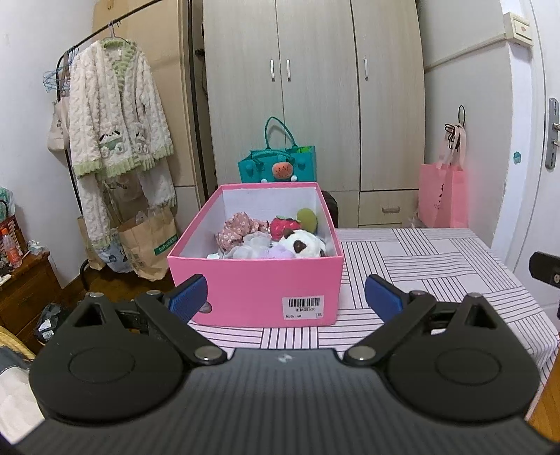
How far into the scene is point (217, 266), counting from the camera? I need it in cm. Answer in JSON.
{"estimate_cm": 27.4}

camera to point (278, 13) distance pls
I need it in cm. Answer in JSON.
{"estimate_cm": 91.1}

Please report the distance between the lens and point (131, 260). I need it in cm. Answer in JSON.
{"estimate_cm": 115.7}

How far would I have to move to get from point (176, 58) to point (350, 182) in a straight line? I need it in cm. Answer in JSON.
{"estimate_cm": 110.2}

